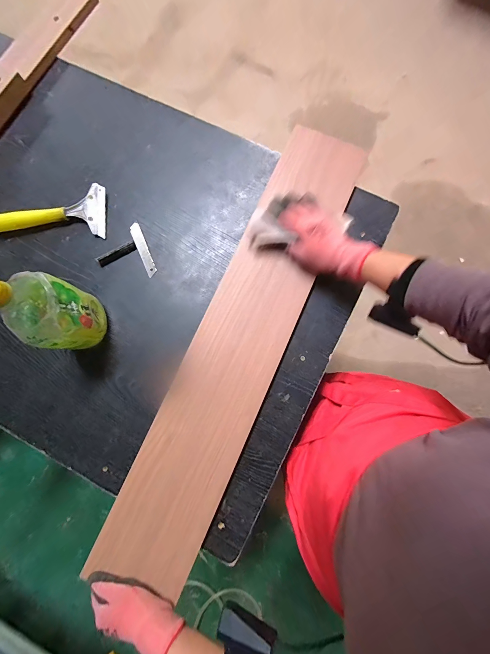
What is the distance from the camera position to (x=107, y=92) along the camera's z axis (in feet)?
1.85

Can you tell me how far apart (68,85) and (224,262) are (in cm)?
51.1

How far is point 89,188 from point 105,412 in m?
0.42

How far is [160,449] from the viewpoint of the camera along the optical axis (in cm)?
43.4

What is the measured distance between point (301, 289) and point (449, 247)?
1.37 meters

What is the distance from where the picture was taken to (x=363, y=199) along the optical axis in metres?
0.51

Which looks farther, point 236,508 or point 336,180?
point 336,180

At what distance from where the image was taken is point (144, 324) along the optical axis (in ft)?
1.55

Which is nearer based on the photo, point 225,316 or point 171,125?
point 225,316

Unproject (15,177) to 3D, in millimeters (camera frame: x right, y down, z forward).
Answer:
(-466, -302, 545)

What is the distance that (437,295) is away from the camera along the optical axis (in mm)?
316

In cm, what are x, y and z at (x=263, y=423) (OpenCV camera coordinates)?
(3.1, 16.2, 44.8)

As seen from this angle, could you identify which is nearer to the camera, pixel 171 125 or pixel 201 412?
pixel 201 412

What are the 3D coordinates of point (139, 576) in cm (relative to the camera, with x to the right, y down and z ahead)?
(-15.8, 37.3, 40.1)

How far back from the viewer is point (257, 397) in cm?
44.3

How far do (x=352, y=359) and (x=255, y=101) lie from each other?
59.79 inches

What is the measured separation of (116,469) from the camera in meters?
0.44

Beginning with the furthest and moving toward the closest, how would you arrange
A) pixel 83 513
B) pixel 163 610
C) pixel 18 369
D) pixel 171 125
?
1. pixel 83 513
2. pixel 171 125
3. pixel 18 369
4. pixel 163 610

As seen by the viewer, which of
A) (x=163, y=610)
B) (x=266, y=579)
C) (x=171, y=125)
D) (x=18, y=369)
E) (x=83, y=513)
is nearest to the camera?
(x=163, y=610)

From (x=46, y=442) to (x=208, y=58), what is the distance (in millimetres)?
2136

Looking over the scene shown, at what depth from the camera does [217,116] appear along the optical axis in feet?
5.00

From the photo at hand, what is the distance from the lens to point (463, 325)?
11.89 inches

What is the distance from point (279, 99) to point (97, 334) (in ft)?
5.56
